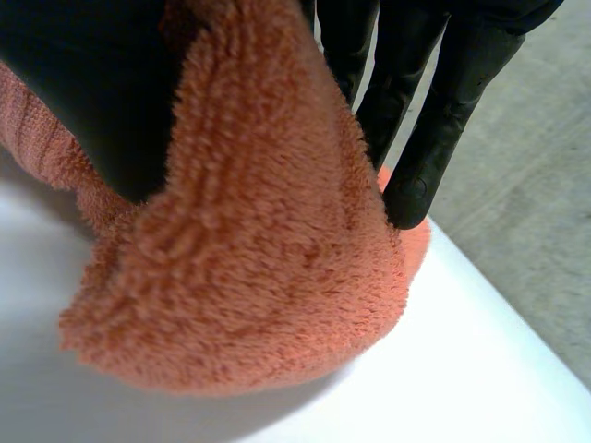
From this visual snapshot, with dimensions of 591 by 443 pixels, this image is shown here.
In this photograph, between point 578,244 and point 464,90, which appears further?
point 578,244

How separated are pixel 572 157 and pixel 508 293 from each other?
0.673 feet

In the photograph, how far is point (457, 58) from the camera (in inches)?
4.25

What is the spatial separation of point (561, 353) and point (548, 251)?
13.4 centimetres

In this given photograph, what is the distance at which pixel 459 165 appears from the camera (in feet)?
1.90

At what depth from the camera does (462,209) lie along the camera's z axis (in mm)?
568

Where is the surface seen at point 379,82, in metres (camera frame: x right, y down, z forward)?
(0.031, -0.048, 0.128)

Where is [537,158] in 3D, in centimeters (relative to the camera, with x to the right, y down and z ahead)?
(34.8, -8.5, 51.1)

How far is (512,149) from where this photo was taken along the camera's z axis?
1.746ft

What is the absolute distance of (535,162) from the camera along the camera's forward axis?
0.51 m

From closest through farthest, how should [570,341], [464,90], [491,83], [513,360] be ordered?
[464,90] < [513,360] < [570,341] < [491,83]

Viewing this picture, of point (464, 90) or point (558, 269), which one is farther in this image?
point (558, 269)

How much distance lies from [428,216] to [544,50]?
288 millimetres

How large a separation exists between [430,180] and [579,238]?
487mm

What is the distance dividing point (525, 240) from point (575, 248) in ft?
0.19

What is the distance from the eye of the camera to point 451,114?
0.379 ft

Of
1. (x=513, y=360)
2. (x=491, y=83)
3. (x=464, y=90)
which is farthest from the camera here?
(x=491, y=83)

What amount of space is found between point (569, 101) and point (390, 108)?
1.696ft

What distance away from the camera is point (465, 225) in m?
0.56

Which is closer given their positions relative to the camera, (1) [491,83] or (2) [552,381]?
(2) [552,381]

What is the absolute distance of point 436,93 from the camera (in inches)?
4.59

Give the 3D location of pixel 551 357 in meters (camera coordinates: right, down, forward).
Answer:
(0.321, 0.172, 0.445)

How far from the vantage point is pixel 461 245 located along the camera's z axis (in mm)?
563
